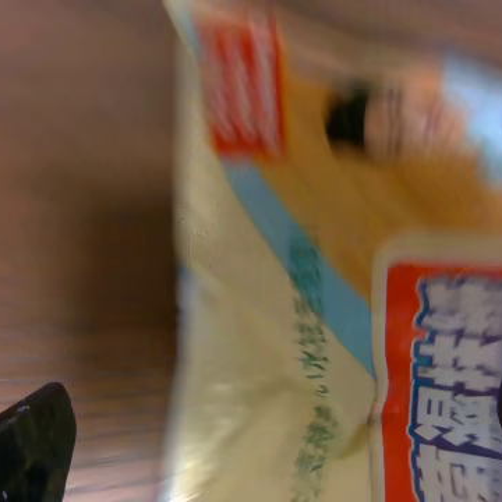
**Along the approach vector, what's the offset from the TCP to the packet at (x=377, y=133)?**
99 millimetres

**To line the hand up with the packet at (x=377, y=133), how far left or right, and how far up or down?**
Right by 38 millimetres / up by 40 millimetres

